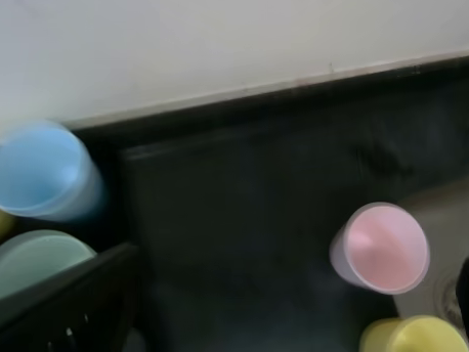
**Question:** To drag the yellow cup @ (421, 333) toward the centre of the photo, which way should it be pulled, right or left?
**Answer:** Left.

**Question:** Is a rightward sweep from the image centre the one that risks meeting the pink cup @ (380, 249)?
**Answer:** Yes.

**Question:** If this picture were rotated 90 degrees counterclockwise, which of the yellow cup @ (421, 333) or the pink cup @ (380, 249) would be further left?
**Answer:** The pink cup.

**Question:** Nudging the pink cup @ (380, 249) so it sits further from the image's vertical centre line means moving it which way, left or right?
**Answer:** Right.

